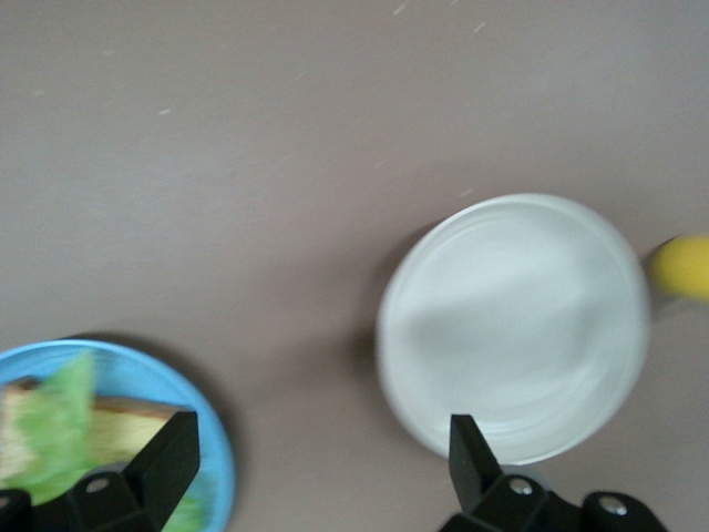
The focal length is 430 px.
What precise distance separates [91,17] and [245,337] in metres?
0.234

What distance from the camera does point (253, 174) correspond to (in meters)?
0.294

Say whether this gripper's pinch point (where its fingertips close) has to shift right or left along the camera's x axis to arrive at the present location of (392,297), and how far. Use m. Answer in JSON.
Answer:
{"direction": "right", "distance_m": 0.036}

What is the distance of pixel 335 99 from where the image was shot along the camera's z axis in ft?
0.958

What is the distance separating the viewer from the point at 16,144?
28.1 cm

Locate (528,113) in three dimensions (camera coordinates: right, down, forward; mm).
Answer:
(122, -109, 302)

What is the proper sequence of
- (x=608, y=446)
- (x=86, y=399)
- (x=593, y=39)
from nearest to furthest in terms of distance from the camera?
(x=86, y=399)
(x=593, y=39)
(x=608, y=446)

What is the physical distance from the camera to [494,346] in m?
0.313

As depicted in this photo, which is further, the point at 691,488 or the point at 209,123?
the point at 691,488

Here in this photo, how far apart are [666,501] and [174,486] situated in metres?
0.392

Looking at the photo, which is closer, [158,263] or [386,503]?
[158,263]

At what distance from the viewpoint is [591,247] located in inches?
12.17

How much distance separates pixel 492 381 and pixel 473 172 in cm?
15.3

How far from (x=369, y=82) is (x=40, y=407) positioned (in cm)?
30.3

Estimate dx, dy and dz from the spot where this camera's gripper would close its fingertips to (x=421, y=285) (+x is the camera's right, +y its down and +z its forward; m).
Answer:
(0.054, -0.048, 0.128)

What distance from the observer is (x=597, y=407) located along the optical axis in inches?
12.47

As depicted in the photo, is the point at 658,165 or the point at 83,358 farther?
the point at 658,165

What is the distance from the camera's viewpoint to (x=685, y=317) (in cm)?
32.7

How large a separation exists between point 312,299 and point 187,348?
0.095 meters

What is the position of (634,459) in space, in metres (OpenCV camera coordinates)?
(0.220, 0.152, 0.337)

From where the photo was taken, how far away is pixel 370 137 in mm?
297

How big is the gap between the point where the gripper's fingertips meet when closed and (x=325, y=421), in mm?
161

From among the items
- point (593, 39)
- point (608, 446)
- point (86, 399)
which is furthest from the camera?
point (608, 446)

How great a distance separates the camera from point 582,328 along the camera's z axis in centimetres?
31.6

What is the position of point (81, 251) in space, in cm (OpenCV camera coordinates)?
(-18.9, -1.1, 29.1)

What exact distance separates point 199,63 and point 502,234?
0.237 m

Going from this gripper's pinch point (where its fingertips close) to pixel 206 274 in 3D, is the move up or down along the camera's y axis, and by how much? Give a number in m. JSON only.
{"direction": "up", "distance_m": 0.055}
